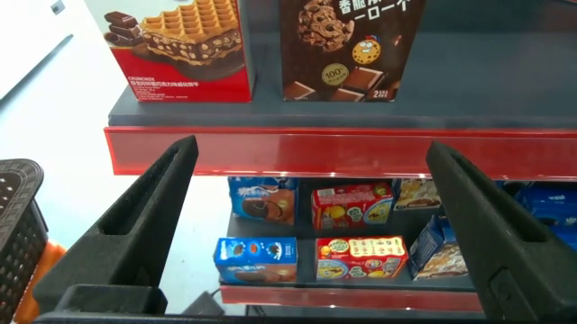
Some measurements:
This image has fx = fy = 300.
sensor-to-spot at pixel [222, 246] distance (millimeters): 490
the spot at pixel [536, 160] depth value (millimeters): 228
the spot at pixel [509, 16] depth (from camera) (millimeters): 321
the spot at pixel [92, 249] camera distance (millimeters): 74
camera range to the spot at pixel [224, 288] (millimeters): 517
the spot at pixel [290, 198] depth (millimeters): 570
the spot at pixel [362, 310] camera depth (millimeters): 555
